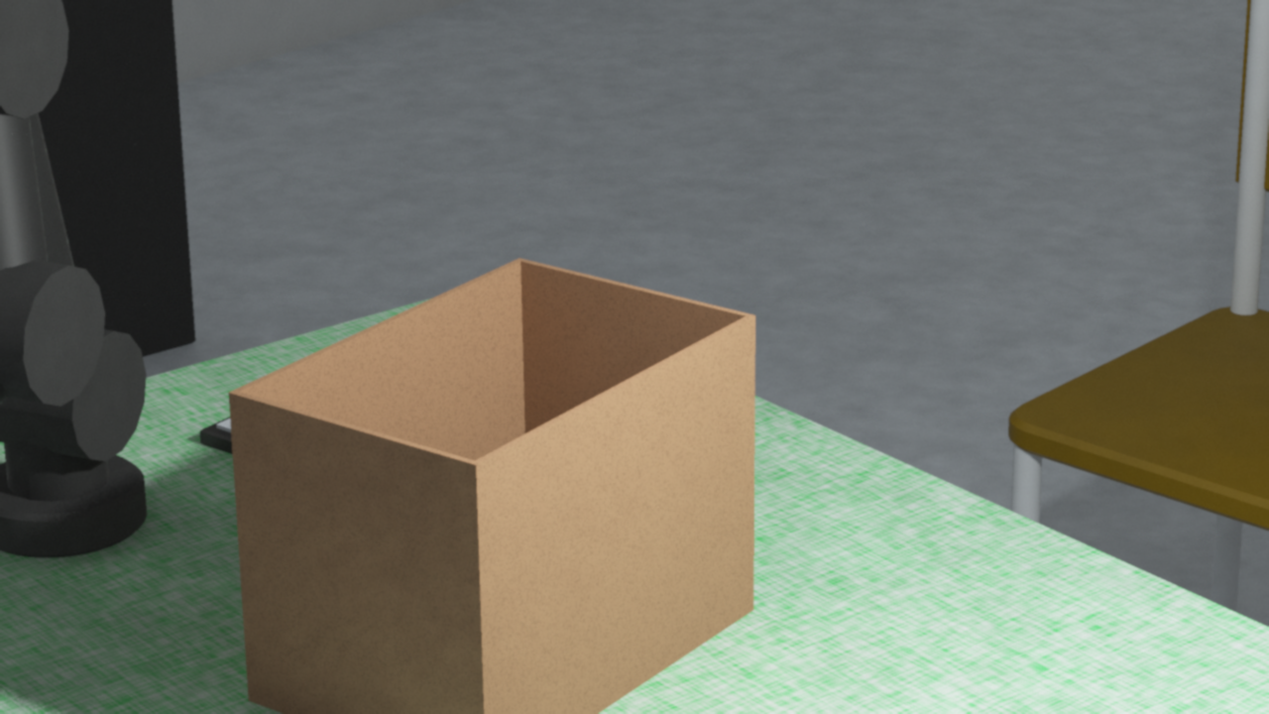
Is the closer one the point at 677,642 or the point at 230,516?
the point at 677,642

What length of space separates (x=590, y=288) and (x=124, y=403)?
0.369 meters

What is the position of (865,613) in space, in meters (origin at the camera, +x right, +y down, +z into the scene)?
(0.160, 0.178, 2.117)

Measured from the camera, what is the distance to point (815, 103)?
542.8cm

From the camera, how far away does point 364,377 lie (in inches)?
79.84

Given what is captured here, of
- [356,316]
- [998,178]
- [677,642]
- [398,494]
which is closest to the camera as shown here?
[398,494]

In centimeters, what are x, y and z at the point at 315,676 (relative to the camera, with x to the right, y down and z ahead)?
(-20.5, 20.6, 196.0)

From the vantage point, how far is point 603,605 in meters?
1.964

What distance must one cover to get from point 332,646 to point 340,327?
0.727 metres

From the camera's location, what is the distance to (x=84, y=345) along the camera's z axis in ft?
6.786

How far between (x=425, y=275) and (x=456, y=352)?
2.535 m

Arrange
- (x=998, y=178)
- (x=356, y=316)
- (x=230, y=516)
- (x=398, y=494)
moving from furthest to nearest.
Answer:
(x=998, y=178) → (x=356, y=316) → (x=230, y=516) → (x=398, y=494)

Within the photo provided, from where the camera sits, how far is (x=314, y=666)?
1958mm

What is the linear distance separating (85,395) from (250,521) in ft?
0.918

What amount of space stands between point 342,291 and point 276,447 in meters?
2.668

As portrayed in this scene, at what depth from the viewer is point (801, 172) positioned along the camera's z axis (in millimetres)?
5072

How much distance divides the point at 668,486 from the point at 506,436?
0.699 ft

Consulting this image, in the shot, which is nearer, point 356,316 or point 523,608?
point 523,608

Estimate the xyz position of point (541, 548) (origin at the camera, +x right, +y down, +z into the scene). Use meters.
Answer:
(-0.058, 0.119, 1.892)

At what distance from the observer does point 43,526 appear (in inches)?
86.58

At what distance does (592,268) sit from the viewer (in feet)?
15.260

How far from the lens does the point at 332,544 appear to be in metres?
1.912

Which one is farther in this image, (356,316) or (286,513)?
(356,316)
